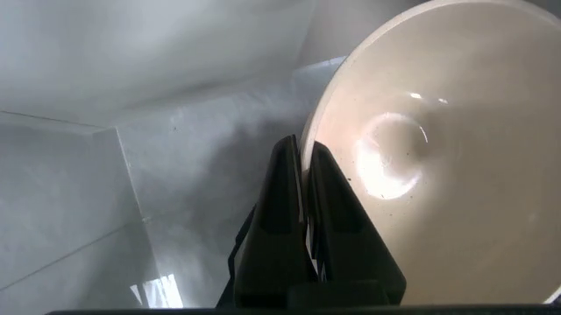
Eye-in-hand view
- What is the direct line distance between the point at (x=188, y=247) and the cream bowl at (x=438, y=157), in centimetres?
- Somewhere around 69.6 centimetres.
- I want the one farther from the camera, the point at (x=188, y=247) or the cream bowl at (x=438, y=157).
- The point at (x=188, y=247) is deeper.
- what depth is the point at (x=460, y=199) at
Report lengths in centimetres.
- It's 16.7 centimetres away.
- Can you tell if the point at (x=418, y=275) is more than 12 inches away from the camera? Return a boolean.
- false
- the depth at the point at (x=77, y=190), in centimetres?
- Approximately 48.7 centimetres.
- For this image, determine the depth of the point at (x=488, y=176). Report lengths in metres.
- About 0.161 metres from the camera.
